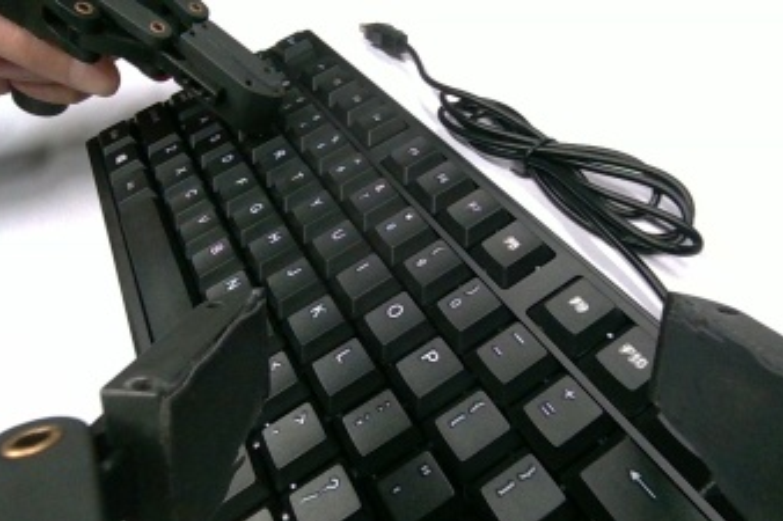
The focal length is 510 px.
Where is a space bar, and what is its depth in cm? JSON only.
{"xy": [165, 302], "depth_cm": 16.8}
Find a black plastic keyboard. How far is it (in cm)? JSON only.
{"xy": [459, 438], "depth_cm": 11.8}
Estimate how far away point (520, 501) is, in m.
0.11
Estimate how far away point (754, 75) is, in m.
0.21
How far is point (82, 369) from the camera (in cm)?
17.6
